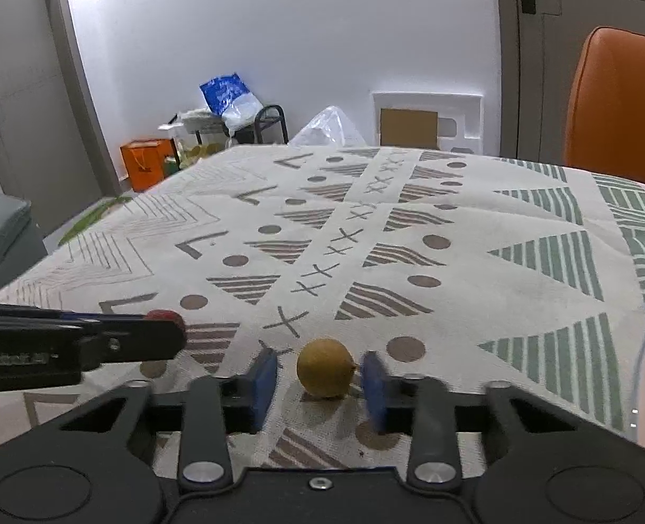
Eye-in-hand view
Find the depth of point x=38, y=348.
It's 9.1 cm away.

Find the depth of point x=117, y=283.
It's 26.6 cm away.

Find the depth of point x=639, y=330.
It's 16.0 cm away.

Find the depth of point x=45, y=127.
It's 203.7 cm away.

